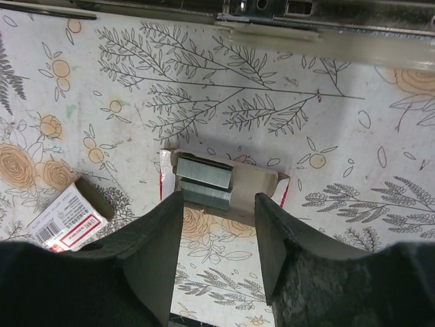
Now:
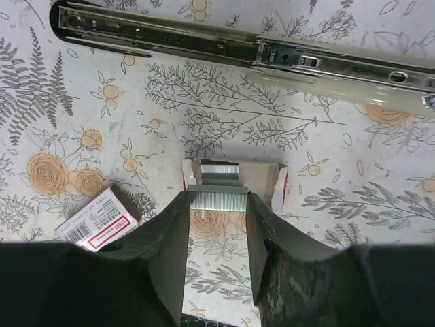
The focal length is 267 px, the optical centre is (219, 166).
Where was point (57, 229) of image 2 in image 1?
[28, 226]
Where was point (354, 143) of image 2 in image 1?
[374, 124]
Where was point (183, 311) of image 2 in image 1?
[172, 312]
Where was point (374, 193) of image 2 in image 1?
[402, 191]
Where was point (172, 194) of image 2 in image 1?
[145, 189]
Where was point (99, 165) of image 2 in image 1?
[64, 156]
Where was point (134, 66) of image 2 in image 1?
[82, 33]
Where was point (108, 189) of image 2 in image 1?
[72, 184]
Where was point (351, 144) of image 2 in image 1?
[369, 126]
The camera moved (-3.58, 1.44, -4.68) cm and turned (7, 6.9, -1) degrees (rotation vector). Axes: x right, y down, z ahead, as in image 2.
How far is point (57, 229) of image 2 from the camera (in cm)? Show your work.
Same point in image 1: (28, 226)
Lens distortion: small
With the camera's turn undone = (28, 226) rotated by (-7, -6.9, 1) degrees = (-36, 266)
Shift in x = -36 - 57 = -93 px
Pixels from centre = -36 - 219 = -255 px
Depth = (focal length * move right - pixels from centre * move ahead) / shift = (267 * (-3.58) - (-255) * (-4.68)) / (-93) = (-955.86 - 1193.4) / (-93) = -2149.26 / (-93) = 23.1 cm
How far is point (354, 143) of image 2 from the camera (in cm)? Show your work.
Same point in image 1: (374, 124)
Lens distortion: small
With the camera's turn undone = (374, 124) rotated by (-7, -6.9, 1) degrees = (333, 161)
Shift in x = 333 - 354 = -21 px
Pixels from centre = 333 - 219 = 114 px
Depth = (focal length * move right - pixels from centre * move ahead) / shift = (267 * (-3.58) - 114 * (-4.68)) / (-21) = (-955.86 - (-533.52)) / (-21) = -422.34 / (-21) = 20.1 cm
